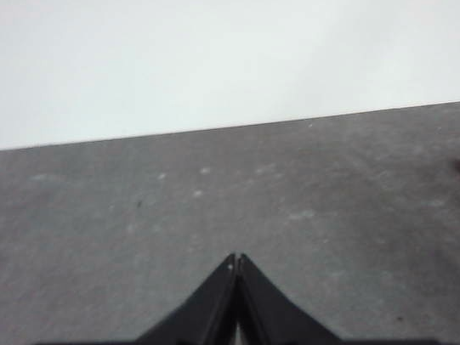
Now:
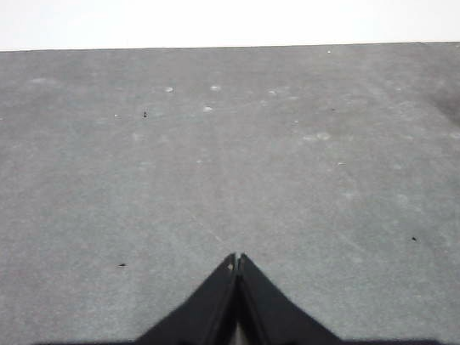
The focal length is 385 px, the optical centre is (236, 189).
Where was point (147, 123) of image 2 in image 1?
[141, 213]
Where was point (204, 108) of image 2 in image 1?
[195, 193]
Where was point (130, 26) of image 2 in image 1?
[125, 118]
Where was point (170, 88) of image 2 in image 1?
[163, 175]
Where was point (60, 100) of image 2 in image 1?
[60, 196]
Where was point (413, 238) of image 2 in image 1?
[399, 318]
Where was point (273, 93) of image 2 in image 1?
[259, 171]
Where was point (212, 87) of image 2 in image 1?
[202, 171]
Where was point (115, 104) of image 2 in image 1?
[111, 196]
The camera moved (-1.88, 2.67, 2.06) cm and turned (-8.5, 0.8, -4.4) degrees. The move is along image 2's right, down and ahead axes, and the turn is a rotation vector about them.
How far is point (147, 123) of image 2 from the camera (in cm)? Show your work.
Match in image 1: (141, 213)
Lens distortion: small
Corrected for the turn = (141, 213) rotated by (8.5, -0.8, 4.4) degrees = (136, 148)
Disparity in y = 148 - 123 = 25 px
Pixels from centre = 148 - 189 = -41 px
Depth = (focal length · move down - pixels from centre · move ahead) / disparity = (385 · 2.67 - (-41) · 2.06) / 25 = (1027.95 - (-84.46)) / 25 = 1112.41 / 25 = 44.5 cm
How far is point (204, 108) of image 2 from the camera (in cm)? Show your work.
Match in image 1: (195, 193)
Lens distortion: small
Corrected for the turn = (195, 193) rotated by (8.5, -0.8, 4.4) degrees = (191, 132)
Disparity in y = 132 - 108 = 24 px
Pixels from centre = 132 - 189 = -57 px
Depth = (focal length · move down - pixels from centre · move ahead) / disparity = (385 · 2.67 - (-57) · 2.06) / 24 = (1027.95 - (-117.42)) / 24 = 1145.37 / 24 = 47.7 cm
